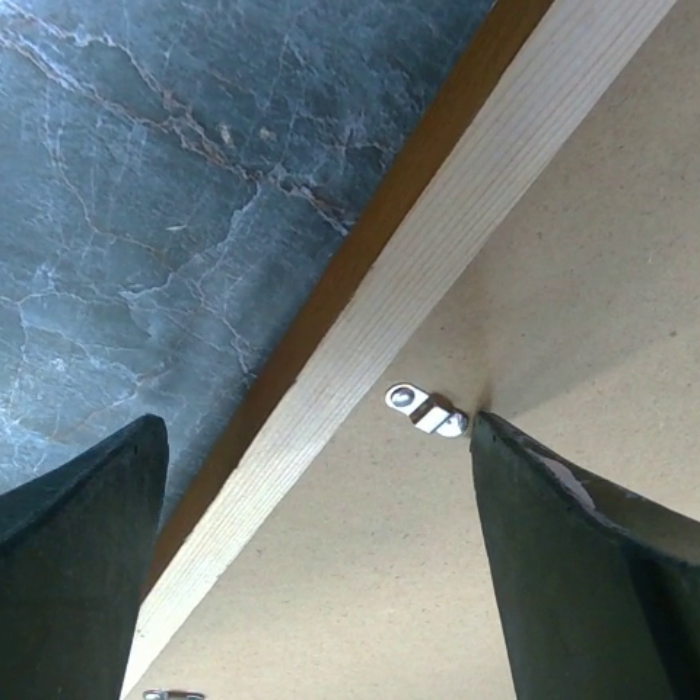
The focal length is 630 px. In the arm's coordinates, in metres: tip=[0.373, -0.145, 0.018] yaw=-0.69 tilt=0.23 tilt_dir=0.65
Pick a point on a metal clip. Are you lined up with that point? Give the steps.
Metal clip: at (435, 416)
Spot straight below the gripper: (315, 430)
Error right in the picture ≈ 0.029 m
Error up in the picture ≈ 0.003 m
Picture right, in the arm's axes = (cos(yaw), sin(yaw)) = (cos(-0.69), sin(-0.69)) = (0.771, -0.637)
Picture up, in the arm's axes = (-sin(yaw), cos(yaw)) = (0.637, 0.771)
Move = error right · picture right + error up · picture up = 0.029 · (0.771, -0.637) + 0.003 · (0.637, 0.771) = (0.024, -0.016) m
Target = tip + move = (0.373, -0.145) + (0.024, -0.016) = (0.397, -0.161) m
Length of the move = √(0.024² + (-0.016)²) = 0.029 m
Lined up (within 0.02 m)? 0.029 ≥ 0.02, so no
